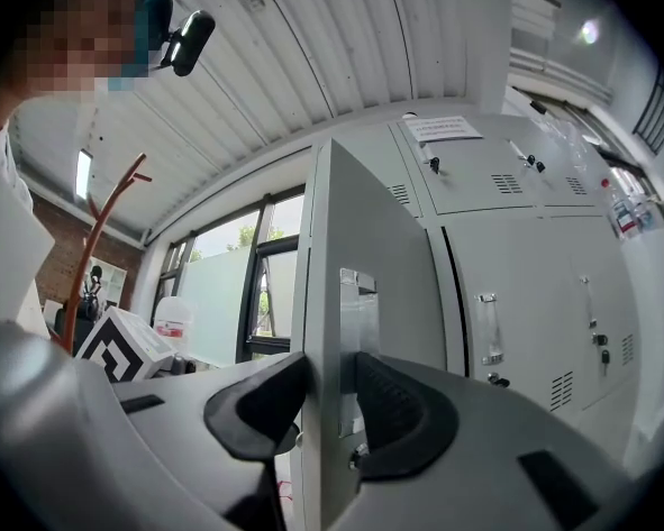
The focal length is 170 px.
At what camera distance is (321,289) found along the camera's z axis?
110mm

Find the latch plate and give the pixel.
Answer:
(356, 309)

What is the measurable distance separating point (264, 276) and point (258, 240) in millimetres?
343

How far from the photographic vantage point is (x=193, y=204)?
191.1 cm

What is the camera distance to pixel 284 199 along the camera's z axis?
1742 millimetres

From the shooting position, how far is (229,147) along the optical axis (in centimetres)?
144.5

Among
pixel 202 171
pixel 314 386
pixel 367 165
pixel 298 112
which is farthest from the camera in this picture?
pixel 202 171

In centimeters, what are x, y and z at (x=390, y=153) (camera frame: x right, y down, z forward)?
(16.6, -32.1, 42.3)

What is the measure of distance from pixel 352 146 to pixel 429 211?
0.35 meters

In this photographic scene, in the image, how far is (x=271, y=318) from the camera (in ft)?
4.57

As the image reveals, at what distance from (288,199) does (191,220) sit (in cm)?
165.9

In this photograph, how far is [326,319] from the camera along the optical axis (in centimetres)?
10.4

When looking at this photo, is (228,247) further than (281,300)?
Yes

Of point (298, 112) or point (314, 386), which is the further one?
point (298, 112)

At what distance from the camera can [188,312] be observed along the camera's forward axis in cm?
93.8

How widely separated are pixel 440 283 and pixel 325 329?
25.1 cm

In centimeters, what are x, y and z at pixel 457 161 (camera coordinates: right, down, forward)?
(32.0, -26.8, 33.7)

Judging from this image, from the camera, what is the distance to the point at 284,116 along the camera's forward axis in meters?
1.24
